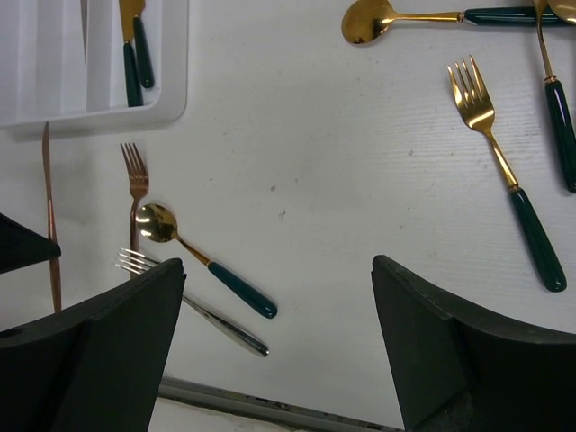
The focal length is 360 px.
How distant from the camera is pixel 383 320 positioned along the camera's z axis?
5.14 inches

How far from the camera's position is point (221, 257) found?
0.36 m

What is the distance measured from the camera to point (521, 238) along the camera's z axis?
0.28 m

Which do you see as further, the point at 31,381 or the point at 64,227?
the point at 64,227

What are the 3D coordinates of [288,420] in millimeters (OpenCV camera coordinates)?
(-1, 195, 340)

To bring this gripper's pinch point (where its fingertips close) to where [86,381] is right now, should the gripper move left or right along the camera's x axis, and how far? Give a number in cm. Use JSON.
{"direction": "left", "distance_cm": 4.0}

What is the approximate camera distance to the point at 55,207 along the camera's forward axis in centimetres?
44.4

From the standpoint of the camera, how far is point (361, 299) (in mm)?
318

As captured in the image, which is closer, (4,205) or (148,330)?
(148,330)

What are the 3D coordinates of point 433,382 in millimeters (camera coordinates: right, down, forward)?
(35, 40, 86)

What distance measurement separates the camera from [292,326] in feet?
1.11

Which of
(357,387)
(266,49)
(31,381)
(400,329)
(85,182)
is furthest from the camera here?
(85,182)

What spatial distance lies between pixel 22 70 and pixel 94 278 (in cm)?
29.4

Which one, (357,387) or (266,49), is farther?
(266,49)

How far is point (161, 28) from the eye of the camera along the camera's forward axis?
34.4cm

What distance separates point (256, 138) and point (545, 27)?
0.25 m

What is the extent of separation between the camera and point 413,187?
0.30 m

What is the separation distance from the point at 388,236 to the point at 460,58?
0.16 m

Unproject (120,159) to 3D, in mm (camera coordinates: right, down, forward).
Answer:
(-197, -68, 410)

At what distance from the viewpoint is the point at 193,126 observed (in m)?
0.38

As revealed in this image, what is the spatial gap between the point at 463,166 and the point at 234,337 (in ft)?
0.87

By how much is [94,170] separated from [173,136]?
11.7cm

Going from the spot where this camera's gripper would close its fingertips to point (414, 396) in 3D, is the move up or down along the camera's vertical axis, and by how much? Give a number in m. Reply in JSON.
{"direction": "down", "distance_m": 0.031}

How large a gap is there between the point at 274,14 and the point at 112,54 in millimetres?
200

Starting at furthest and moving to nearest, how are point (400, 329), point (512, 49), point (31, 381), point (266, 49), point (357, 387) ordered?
point (266, 49) > point (357, 387) > point (512, 49) > point (400, 329) > point (31, 381)

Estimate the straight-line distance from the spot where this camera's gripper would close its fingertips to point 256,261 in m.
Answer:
0.21

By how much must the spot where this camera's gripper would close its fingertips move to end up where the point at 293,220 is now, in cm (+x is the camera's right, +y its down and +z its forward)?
(0.9, -1.7, 19.0)
